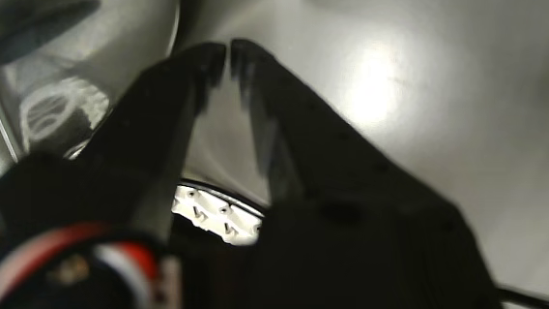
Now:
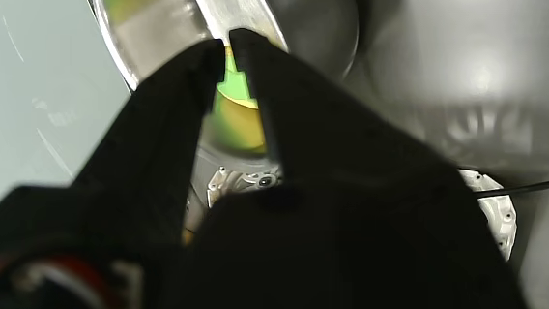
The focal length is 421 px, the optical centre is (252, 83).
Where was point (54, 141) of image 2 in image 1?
out of view
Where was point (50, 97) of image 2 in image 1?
out of view
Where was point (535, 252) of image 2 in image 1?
out of view
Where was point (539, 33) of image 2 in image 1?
[503, 107]
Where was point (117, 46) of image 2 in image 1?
out of view
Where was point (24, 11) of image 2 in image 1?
out of view
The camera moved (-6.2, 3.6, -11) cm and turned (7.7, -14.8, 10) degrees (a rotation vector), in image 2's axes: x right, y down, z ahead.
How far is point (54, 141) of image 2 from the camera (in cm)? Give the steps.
Match in image 1: out of view, so can't triangulate
Estimated depth ≈ 52.3 cm
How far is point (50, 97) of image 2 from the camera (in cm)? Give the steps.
Match in image 1: out of view, so can't triangulate
Estimated depth ≈ 51.6 cm
